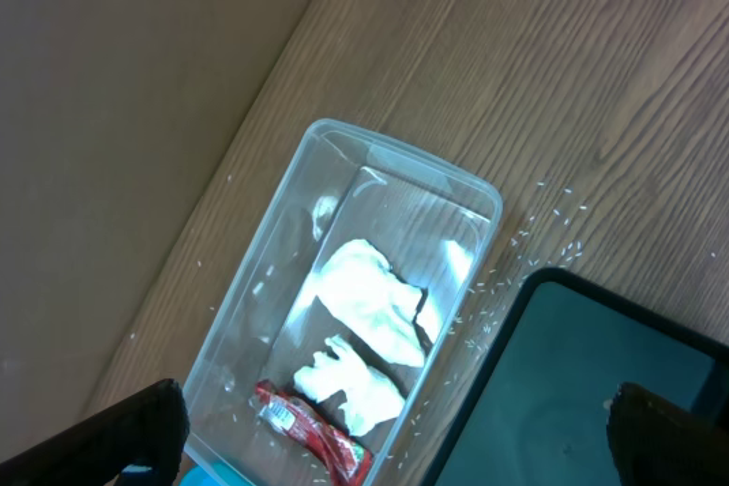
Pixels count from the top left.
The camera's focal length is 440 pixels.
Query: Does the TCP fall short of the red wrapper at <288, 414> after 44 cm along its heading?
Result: No.
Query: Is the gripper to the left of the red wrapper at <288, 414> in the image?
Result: No.
